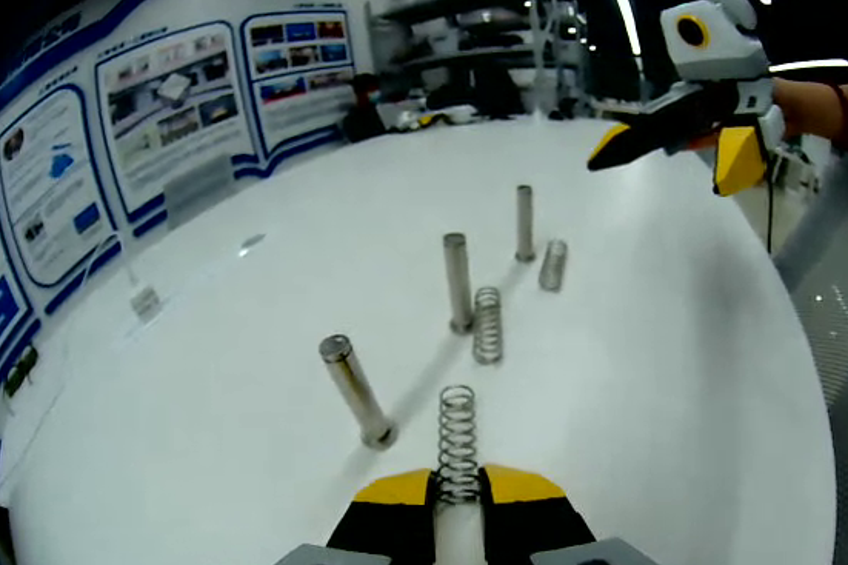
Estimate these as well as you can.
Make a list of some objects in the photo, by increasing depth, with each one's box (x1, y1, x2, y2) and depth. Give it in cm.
1. metal rod: [319, 334, 397, 450], 13.0 cm
2. metal rod: [443, 232, 474, 334], 15.9 cm
3. metal rod: [539, 240, 568, 291], 21.3 cm
4. metal rod: [516, 185, 536, 262], 22.2 cm
5. metal storage shelf: [400, 45, 534, 69], 190.3 cm

